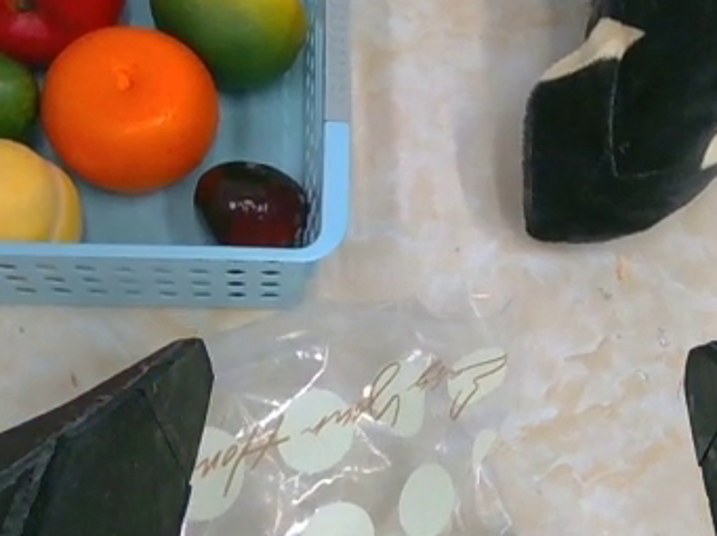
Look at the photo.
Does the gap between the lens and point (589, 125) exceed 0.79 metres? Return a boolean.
false
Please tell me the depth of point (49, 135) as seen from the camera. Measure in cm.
~38.0 centimetres
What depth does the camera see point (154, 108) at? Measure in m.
~0.374 metres
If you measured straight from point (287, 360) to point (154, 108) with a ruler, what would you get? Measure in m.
~0.146 metres
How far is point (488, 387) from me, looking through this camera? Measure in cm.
~34.5 centimetres
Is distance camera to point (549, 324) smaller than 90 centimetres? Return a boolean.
true
